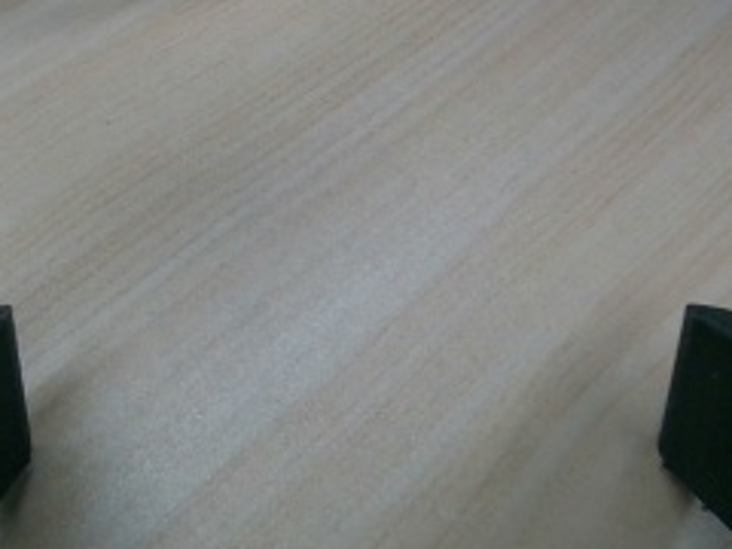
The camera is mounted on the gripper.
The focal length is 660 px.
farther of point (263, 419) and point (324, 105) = Point (324, 105).
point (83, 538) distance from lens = 9.1 centimeters.
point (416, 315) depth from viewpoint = 11.3 centimeters.
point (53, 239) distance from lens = 11.1 centimeters.
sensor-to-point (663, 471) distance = 10.6 centimeters.
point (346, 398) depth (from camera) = 10.5 centimeters.
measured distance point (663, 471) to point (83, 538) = 8.7 centimeters.
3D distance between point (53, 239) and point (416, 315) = 6.5 centimeters.
